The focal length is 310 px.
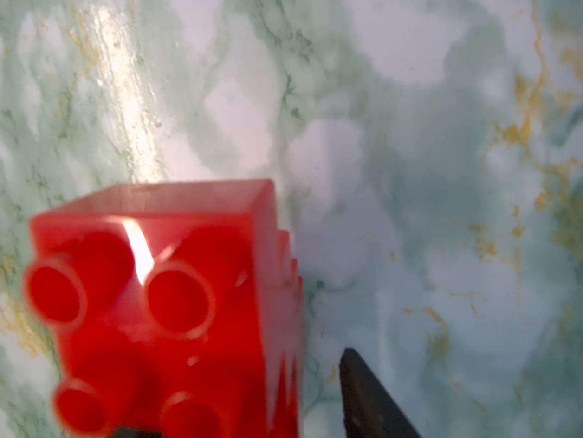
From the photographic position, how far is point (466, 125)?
0.10 m

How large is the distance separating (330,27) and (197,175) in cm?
6.6

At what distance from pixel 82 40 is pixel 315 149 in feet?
0.31

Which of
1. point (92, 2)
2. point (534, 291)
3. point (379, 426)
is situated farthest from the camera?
point (534, 291)

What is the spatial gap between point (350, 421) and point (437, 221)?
0.211 ft

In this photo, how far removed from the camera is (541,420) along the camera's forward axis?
13.3cm

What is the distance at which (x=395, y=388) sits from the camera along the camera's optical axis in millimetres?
135

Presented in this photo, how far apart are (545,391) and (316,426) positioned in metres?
0.09

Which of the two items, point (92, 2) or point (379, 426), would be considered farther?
point (92, 2)

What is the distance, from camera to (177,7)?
0.10m

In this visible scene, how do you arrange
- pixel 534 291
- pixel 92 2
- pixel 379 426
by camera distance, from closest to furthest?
pixel 379 426 < pixel 92 2 < pixel 534 291

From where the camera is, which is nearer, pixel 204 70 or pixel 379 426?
pixel 379 426

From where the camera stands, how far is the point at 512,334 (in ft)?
0.41

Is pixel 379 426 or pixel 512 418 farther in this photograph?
pixel 512 418

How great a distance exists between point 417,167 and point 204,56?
8.1cm

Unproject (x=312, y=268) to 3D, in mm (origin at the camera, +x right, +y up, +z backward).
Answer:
(7, -17, -122)

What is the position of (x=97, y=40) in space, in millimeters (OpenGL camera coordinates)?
(-71, 61, -101)

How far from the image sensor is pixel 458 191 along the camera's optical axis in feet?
0.36

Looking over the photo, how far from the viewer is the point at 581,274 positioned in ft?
0.38

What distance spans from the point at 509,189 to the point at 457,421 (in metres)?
0.09

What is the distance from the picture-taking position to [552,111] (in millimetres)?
102

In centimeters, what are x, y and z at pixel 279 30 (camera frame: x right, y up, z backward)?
(-0.4, 5.8, -9.8)

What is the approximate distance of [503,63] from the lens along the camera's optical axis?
98 millimetres
